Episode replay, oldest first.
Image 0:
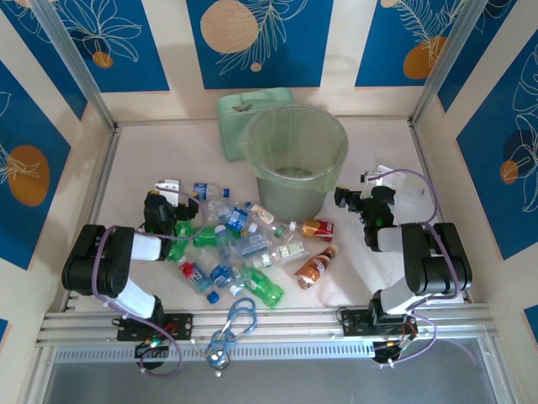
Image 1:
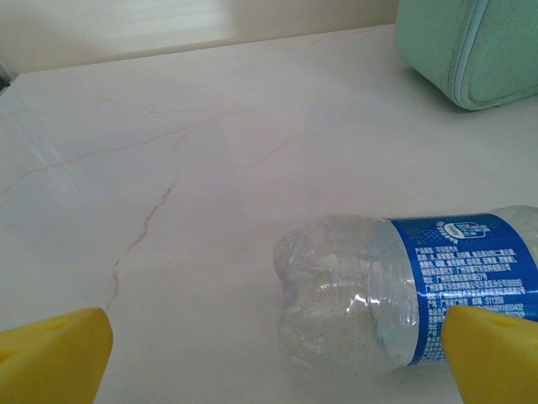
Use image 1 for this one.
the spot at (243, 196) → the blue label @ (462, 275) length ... 14 centimetres.
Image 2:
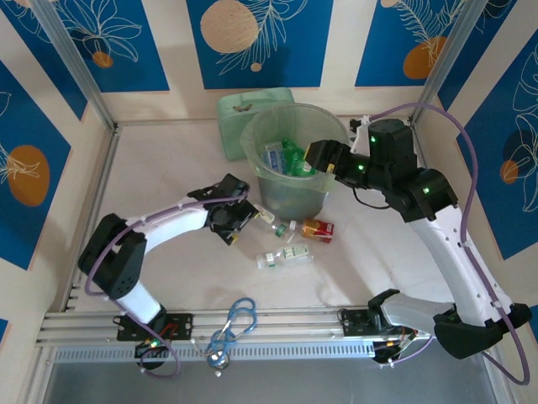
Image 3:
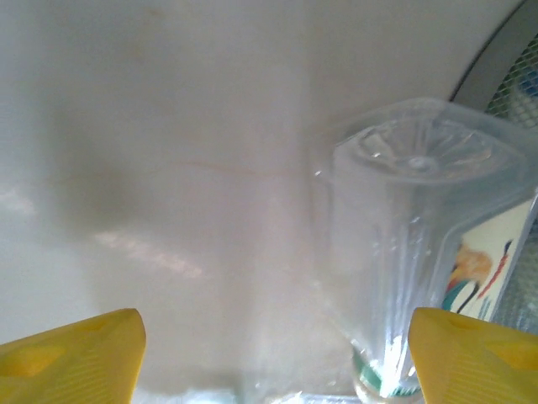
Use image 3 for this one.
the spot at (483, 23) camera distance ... 13 centimetres.
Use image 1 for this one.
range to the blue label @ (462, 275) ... 11 centimetres.
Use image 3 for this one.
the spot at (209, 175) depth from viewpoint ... 12 centimetres.
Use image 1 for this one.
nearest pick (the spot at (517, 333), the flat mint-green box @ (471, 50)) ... The spot at (517, 333).
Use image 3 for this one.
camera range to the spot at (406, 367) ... 12 centimetres.
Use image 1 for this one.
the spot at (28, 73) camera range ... 39 centimetres.
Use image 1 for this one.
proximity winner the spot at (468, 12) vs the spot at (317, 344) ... The spot at (317, 344).
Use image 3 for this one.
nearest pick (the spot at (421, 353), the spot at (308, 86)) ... The spot at (421, 353).
